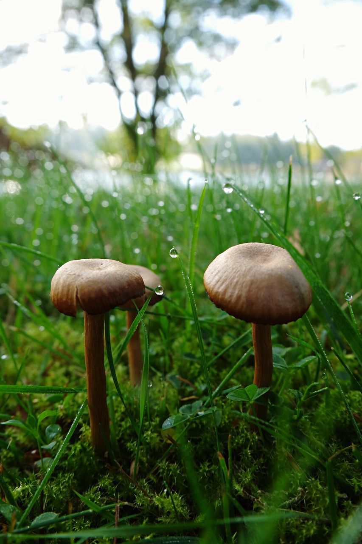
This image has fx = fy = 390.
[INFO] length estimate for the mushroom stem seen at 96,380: 1.9 in
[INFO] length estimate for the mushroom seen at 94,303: 2.4 in
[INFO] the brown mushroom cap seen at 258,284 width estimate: 1.3 in
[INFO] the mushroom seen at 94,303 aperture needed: 1.0 in
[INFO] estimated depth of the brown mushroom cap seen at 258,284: 4.4 in
